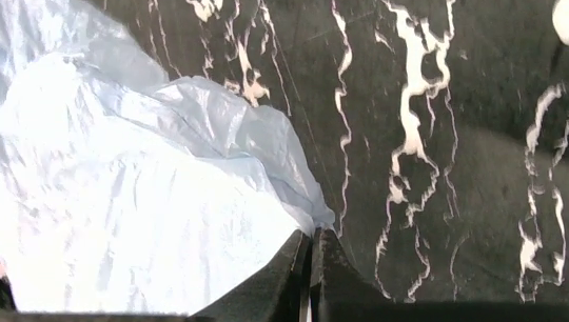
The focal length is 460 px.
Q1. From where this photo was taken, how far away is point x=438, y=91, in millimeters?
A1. It's roughly 185 millimeters from the lens.

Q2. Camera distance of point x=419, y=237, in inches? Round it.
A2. It's roughly 9 inches from the lens.

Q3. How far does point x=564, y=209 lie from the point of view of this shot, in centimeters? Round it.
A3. It's 17 centimeters away.

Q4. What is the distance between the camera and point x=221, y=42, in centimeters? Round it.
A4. 26 centimeters.

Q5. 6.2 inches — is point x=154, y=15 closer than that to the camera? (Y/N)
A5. N

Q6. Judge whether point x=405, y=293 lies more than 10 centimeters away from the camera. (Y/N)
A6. Y

